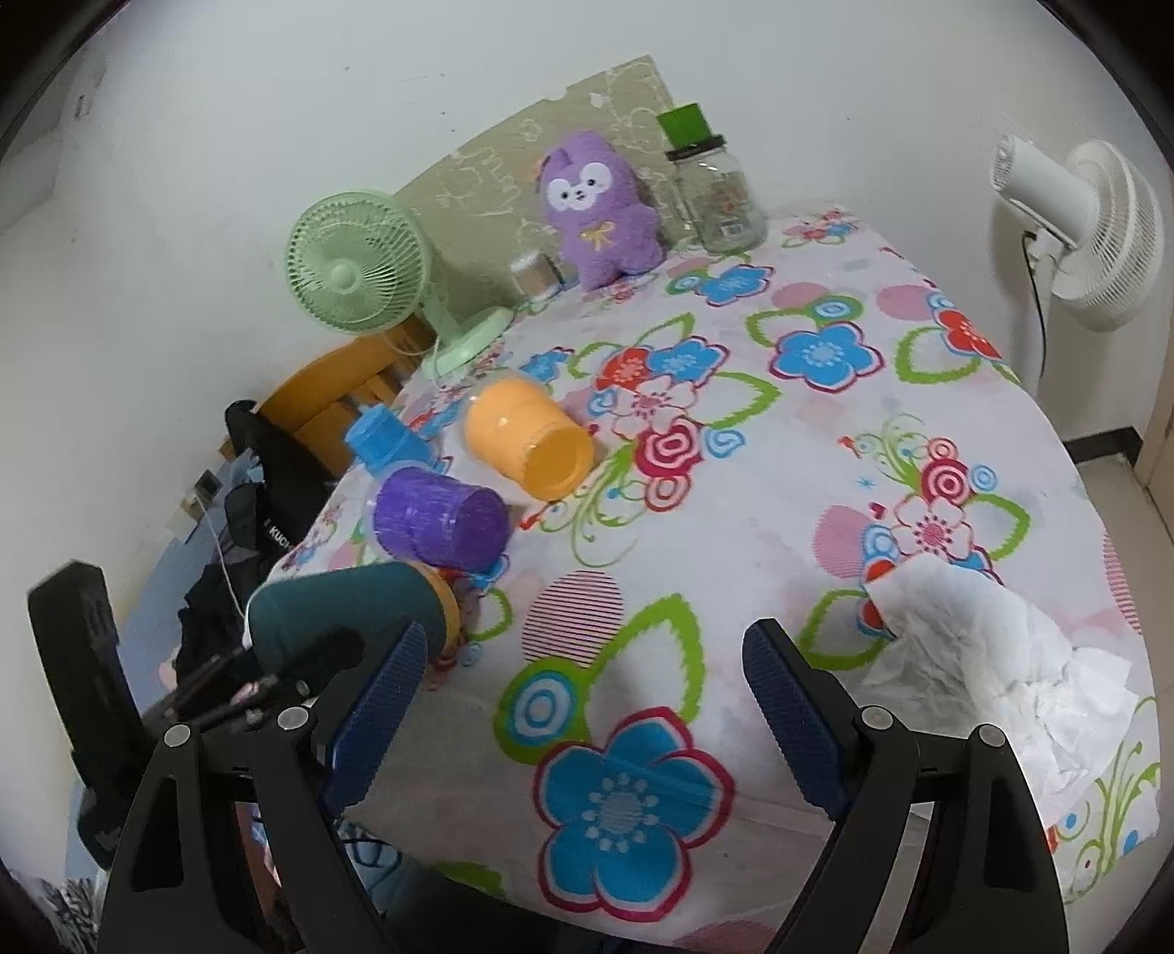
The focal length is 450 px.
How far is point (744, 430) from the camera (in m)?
0.257
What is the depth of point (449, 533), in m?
0.255
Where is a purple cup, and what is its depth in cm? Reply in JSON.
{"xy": [430, 518], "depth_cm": 26.1}
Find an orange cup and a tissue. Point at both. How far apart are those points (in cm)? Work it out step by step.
Orange cup: pixel (515, 428), depth ≈ 27.5 cm
Tissue: pixel (963, 624), depth ≈ 12.1 cm
Difference in the image plane ≈ 20.7 cm
Depth difference = 27.5 − 12.1 = 15.4 cm
Distance = √(difference in the image plane² + depth difference²) = √(20.7² + 15.4²) = 25.8 cm
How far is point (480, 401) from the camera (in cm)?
29.5
